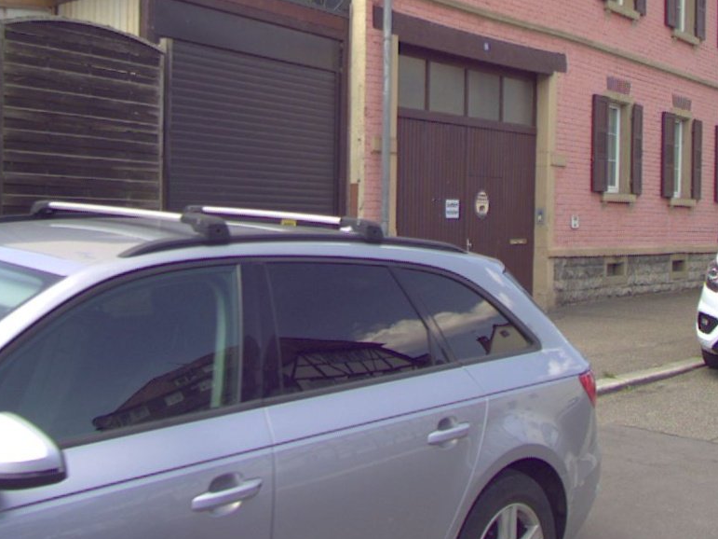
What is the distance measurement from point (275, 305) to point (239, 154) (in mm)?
6258

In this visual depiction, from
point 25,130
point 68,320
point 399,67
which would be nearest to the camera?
point 68,320

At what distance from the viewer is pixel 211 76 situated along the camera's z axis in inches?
360

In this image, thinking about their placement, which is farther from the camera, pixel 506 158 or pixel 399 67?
pixel 506 158

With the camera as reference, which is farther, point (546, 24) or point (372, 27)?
point (546, 24)

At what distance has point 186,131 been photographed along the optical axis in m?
8.89

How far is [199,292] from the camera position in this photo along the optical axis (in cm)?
275

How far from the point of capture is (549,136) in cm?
1439

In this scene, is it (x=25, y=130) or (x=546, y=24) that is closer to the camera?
(x=25, y=130)

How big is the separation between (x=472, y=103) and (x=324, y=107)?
5306mm

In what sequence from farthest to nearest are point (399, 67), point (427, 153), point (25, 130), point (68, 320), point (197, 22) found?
point (427, 153) > point (399, 67) > point (197, 22) > point (25, 130) > point (68, 320)

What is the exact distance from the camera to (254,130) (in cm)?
967

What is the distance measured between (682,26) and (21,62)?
14.1 metres

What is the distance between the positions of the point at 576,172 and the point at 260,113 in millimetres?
6995

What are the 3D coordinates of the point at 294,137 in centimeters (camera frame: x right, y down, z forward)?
(-72, -141, 1013)

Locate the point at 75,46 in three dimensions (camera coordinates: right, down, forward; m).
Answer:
(-2.38, -1.80, 7.48)

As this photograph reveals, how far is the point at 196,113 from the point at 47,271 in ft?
22.5

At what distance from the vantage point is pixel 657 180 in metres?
17.5

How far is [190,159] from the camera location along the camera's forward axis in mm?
8972

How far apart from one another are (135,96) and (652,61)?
11.8 m

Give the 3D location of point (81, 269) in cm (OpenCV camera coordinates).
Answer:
(-71, 0, 229)

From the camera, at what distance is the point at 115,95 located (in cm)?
788

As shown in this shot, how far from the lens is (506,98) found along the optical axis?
45.2 feet
